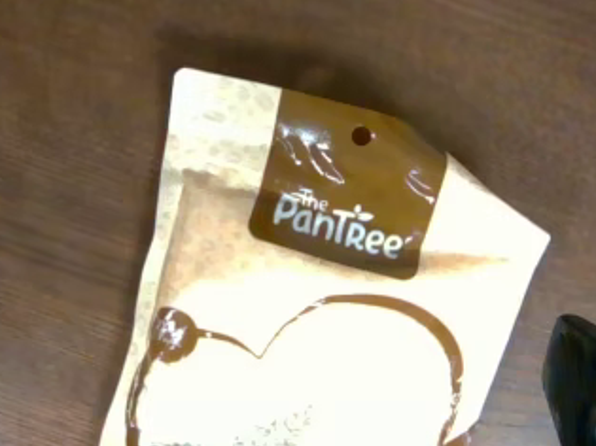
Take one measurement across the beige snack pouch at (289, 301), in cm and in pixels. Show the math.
True span ≈ 15.0 cm
Edge pixels: (145, 272), (504, 346)
Apparent span = √((504 - 145)² + (346 - 272)²) = 367 px
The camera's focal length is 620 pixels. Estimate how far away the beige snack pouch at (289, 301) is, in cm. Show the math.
Distance from the camera = focal length × true span / apparent span = 620 × 15.0 / 367 = 25.3 cm
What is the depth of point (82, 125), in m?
0.275
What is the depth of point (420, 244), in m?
0.244
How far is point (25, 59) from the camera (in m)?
0.277
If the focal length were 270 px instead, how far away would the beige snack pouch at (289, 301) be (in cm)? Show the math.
Distance from the camera = focal length × true span / apparent span = 270 × 15.0 / 367 = 11.0 cm
